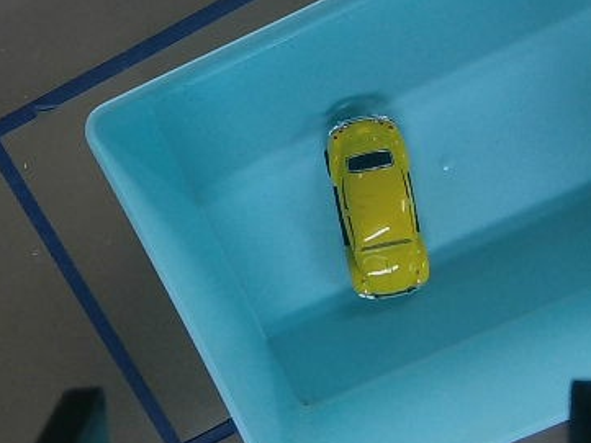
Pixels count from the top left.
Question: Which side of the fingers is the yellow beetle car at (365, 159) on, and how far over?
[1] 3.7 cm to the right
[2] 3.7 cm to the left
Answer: [1] 3.7 cm to the right

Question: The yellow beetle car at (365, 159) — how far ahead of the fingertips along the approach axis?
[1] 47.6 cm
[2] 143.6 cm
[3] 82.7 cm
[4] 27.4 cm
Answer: [4] 27.4 cm

